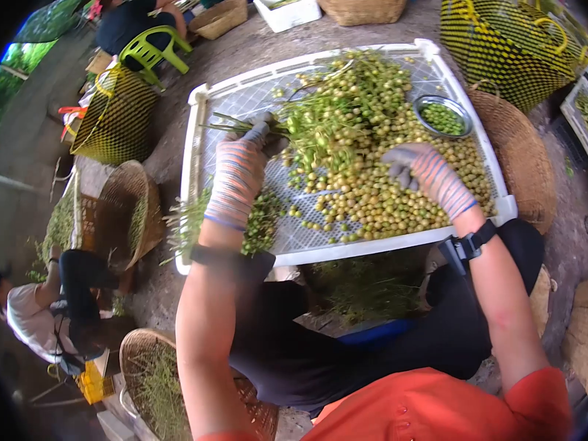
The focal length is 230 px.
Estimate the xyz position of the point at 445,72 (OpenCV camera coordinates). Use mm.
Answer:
(421, -425, 429)

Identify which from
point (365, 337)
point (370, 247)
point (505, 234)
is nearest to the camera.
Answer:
point (505, 234)

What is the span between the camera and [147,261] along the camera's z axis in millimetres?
986

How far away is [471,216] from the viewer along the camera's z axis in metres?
0.24

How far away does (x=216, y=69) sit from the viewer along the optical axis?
47.35 inches

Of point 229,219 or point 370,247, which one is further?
point 370,247

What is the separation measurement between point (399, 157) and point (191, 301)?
1.143 feet

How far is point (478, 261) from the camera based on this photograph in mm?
240

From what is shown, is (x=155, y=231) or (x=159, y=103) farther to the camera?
(x=159, y=103)

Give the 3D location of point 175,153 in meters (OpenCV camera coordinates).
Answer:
(-0.666, -0.371, 1.096)

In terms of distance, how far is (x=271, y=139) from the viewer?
320 millimetres

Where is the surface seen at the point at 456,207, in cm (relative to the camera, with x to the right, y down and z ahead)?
(22.6, -1.9, 25.7)

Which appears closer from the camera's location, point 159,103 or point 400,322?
point 400,322

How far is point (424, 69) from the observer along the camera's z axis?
19.28 inches

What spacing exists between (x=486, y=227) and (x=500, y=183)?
0.827 ft

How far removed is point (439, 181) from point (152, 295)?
47.41 inches

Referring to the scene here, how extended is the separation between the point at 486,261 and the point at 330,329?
1.947 ft

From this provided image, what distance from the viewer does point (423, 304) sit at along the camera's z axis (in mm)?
537

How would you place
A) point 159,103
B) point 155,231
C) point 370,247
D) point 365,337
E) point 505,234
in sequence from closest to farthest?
1. point 505,234
2. point 370,247
3. point 365,337
4. point 155,231
5. point 159,103

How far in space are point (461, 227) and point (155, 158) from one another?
1.43 m

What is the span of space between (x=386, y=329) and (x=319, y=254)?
10.45 inches

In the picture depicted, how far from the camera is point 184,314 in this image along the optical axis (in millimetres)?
228

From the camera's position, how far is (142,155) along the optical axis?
3.622ft
